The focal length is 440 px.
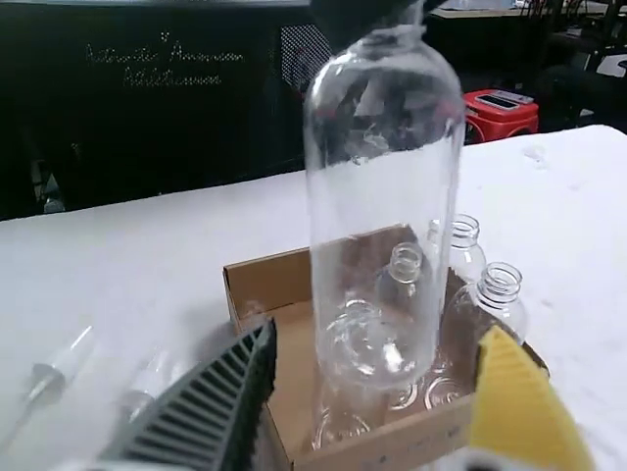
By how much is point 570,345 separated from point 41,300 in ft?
1.428

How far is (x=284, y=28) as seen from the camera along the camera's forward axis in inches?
21.97

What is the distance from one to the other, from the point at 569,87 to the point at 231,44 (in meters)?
1.715

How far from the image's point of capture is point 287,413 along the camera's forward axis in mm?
290

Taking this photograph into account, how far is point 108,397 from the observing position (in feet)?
0.984

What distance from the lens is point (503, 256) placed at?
0.425 m

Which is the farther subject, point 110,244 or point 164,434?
point 110,244

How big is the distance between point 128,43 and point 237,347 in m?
0.504

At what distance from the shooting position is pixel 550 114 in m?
1.848

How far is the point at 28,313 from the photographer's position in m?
0.368

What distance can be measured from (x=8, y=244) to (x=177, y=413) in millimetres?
461

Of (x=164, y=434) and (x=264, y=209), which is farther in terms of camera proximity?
(x=264, y=209)

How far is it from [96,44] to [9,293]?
0.941 feet

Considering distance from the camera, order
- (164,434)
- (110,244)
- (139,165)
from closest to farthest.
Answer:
(164,434), (110,244), (139,165)

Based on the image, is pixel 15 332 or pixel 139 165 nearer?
pixel 15 332

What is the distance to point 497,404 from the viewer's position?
3.88 inches

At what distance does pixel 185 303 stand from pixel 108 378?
0.081 metres

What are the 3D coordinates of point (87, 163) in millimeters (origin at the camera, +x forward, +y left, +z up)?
(578, 295, 99)

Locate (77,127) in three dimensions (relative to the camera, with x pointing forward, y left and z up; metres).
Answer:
(0.552, 0.294, 0.139)

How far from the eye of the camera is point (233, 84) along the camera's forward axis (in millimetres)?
576

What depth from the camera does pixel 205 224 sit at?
18.08 inches

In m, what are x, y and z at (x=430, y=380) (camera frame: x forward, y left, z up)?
(0.311, -0.081, -0.099)

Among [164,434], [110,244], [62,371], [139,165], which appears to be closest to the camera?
[164,434]
